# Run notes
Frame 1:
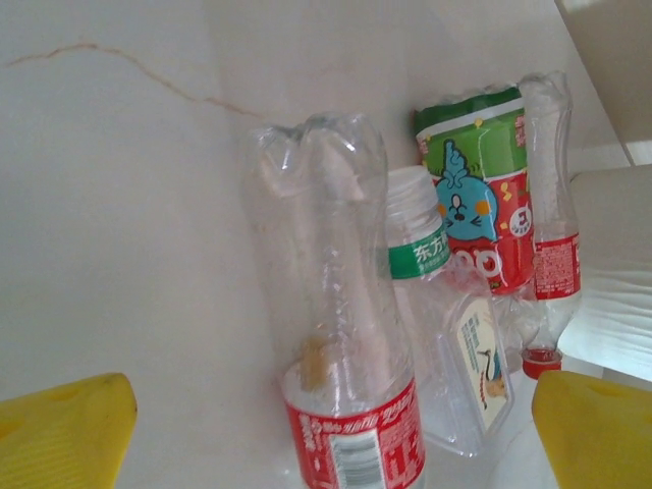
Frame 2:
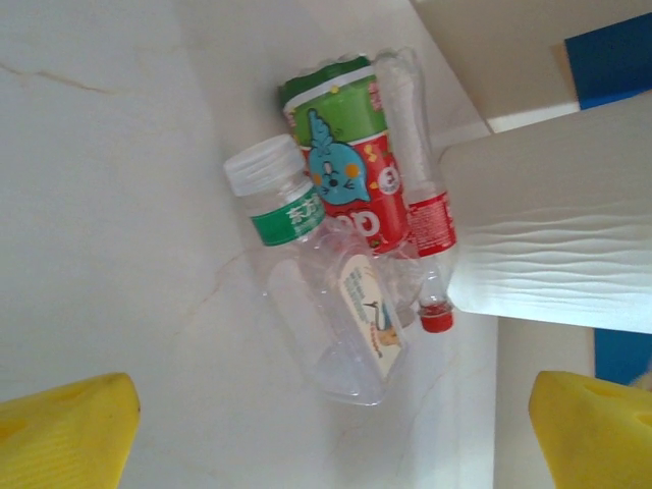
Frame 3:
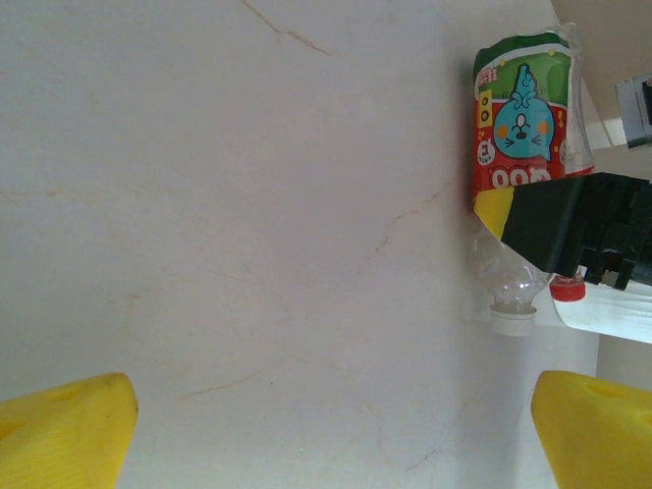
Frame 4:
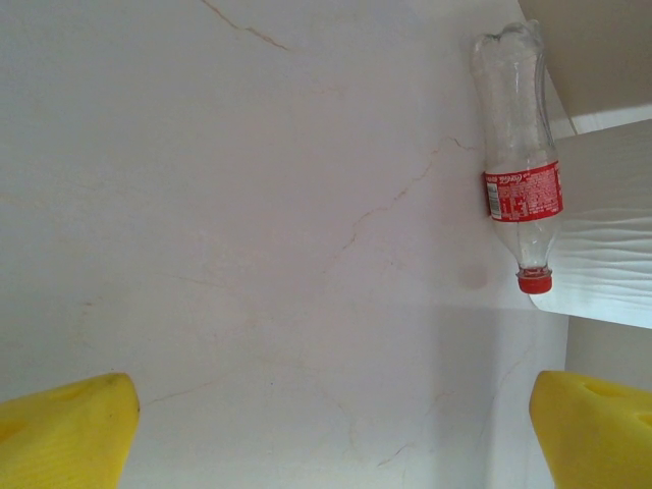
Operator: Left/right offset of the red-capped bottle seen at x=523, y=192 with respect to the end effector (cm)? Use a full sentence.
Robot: The horizontal offset in the image from the tool tip to the red-capped bottle seen at x=523, y=192 is 16.0 centimeters right.
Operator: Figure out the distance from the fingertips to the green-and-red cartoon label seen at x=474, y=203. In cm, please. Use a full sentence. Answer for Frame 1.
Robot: The green-and-red cartoon label seen at x=474, y=203 is located 17.0 centimeters from the end effector's fingertips.
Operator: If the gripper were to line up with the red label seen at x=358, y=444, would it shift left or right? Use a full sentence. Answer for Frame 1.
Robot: To bring the tool in line with the red label seen at x=358, y=444, nudge it right.
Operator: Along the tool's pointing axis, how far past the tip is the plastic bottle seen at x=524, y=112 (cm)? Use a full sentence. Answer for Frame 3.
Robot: Along the gripper's pointing direction, the plastic bottle seen at x=524, y=112 lies ahead of the fingertips by 19.4 centimeters.
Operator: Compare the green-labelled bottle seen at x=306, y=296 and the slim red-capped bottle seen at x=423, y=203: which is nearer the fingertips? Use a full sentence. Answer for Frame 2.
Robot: Relative to the fingertips, the closer of the green-labelled bottle seen at x=306, y=296 and the slim red-capped bottle seen at x=423, y=203 is the green-labelled bottle.
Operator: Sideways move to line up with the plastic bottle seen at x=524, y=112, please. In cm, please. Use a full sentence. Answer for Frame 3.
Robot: With respect to the gripper tips, the lateral displacement of the plastic bottle seen at x=524, y=112 is 12.2 centimeters right.
